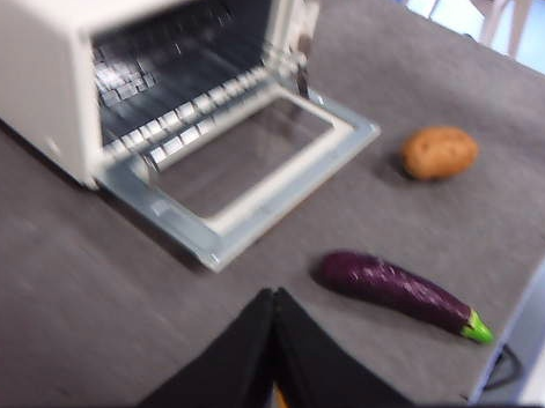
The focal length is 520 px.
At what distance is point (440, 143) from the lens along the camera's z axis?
1.994 feet

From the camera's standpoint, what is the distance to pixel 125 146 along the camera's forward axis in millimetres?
524

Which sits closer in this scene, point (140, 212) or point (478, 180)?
point (140, 212)

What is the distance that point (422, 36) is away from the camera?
88.7 cm

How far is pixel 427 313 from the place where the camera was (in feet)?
1.60

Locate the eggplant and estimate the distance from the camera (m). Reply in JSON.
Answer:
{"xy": [403, 289], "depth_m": 0.484}

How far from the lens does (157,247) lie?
0.51 meters

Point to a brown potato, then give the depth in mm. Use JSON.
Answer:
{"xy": [441, 151], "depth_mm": 605}

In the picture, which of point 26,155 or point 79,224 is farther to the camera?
point 26,155

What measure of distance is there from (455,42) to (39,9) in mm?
706

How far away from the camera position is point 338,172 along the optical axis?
0.63 m

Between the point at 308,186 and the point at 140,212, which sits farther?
the point at 308,186

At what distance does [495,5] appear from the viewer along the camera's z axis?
71.10 inches

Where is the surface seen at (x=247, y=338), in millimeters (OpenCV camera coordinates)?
(-5, 26, 102)

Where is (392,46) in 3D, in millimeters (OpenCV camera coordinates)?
(194, -255, 849)

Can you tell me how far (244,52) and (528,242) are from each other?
41.2 centimetres

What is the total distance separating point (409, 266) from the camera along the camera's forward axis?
54.6 centimetres

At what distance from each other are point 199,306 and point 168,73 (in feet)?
1.05

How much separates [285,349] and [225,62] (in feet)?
2.07
